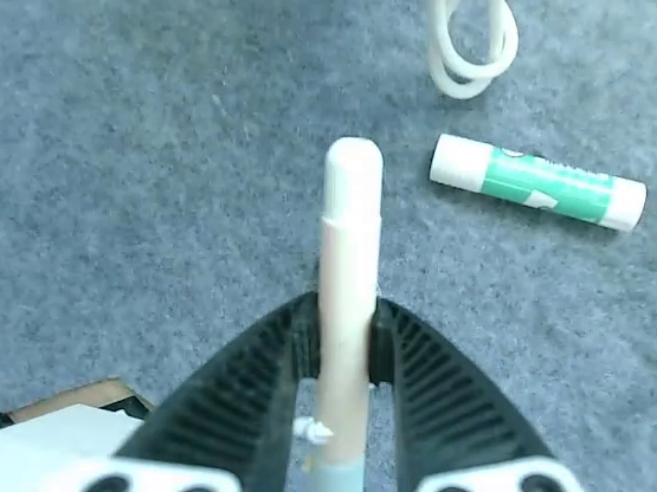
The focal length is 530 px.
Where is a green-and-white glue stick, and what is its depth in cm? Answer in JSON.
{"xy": [539, 180], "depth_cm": 21.0}
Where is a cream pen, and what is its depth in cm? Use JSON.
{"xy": [348, 232], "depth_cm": 10.8}
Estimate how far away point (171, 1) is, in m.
0.267
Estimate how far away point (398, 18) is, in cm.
24.7
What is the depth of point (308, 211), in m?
0.242
